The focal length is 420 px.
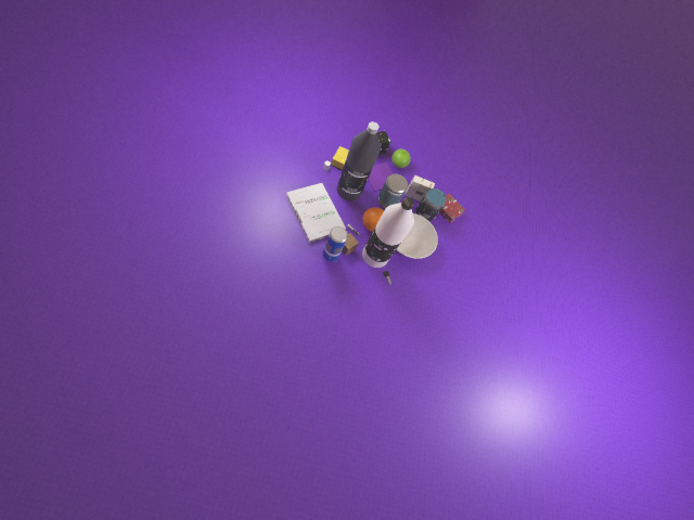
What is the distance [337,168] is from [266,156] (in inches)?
9.75

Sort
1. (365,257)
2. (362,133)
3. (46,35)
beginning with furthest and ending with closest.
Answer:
(46,35) > (365,257) > (362,133)

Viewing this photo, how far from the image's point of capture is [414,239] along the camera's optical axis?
1401 mm

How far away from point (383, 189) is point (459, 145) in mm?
468

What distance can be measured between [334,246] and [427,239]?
1.176 ft

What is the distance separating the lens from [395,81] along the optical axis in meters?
1.726

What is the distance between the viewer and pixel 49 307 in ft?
3.516

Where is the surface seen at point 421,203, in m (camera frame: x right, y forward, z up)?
(0.250, 1.410, 0.192)

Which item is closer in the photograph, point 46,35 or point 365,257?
point 365,257

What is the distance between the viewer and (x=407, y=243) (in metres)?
1.388

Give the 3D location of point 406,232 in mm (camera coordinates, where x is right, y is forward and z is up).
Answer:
(161, 1136, 75)

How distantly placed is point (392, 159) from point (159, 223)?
806 mm

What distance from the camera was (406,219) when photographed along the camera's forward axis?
1.103 metres

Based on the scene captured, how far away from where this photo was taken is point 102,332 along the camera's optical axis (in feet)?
3.521

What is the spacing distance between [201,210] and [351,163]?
1.585ft

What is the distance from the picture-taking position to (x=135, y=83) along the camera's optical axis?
4.708ft

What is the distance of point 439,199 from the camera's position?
4.512ft

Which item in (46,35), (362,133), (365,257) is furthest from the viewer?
(46,35)

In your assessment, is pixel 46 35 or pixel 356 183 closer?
pixel 356 183

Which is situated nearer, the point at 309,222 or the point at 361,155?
the point at 361,155

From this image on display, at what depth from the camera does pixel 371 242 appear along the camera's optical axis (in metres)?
1.244

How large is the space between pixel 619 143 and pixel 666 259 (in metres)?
0.576

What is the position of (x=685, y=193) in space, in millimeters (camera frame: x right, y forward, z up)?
(1473, 1819, 290)
